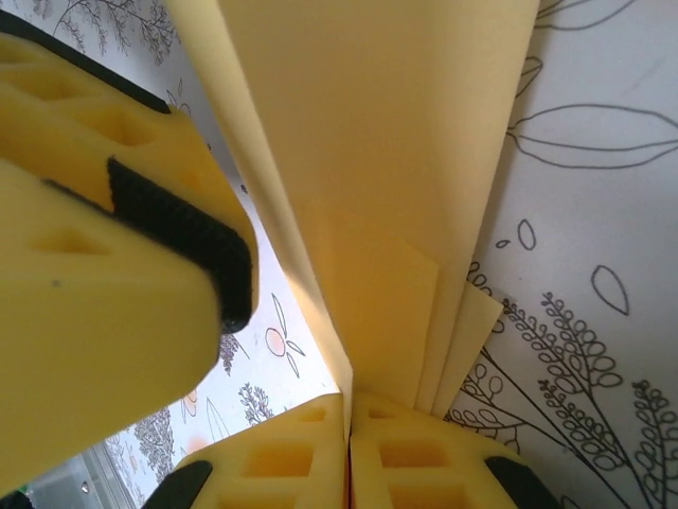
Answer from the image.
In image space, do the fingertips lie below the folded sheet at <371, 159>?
Yes.

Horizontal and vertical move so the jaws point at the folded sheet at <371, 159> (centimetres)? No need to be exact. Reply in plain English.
The planar move that aligns the end effector with the folded sheet at <371, 159> is 0 cm to the right and 6 cm up.

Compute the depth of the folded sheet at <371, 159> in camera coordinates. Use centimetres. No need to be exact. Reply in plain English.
The folded sheet at <371, 159> has a depth from the camera of 7 cm.

